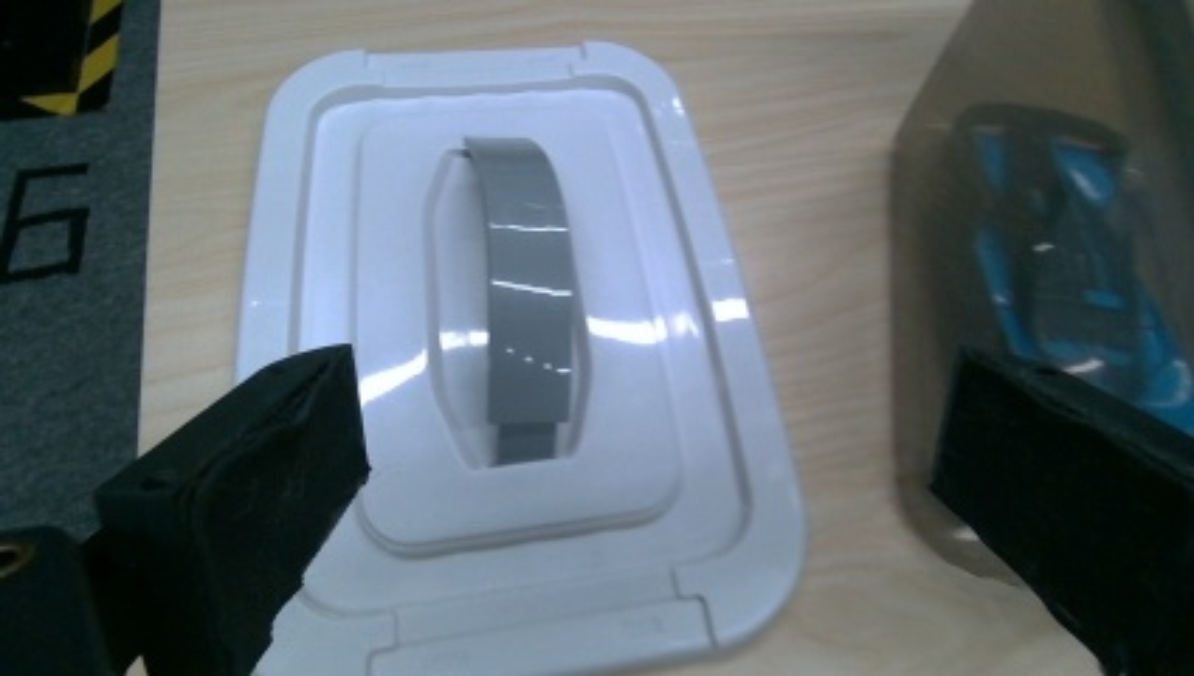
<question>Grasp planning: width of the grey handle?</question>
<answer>0.024 m</answer>
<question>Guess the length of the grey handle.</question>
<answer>0.103 m</answer>
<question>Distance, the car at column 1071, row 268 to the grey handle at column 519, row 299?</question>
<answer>0.159 m</answer>
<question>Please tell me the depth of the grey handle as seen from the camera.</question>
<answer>0.171 m</answer>
